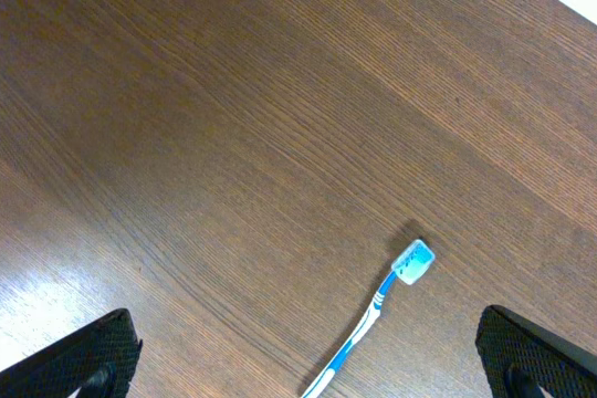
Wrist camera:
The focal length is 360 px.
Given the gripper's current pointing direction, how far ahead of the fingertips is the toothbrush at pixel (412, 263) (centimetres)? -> About 18.9 cm, forward only.
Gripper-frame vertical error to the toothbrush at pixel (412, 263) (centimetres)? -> Go 11.8 cm down.
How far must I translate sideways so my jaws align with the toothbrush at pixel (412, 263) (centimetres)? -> From here, 8.9 cm to the right.
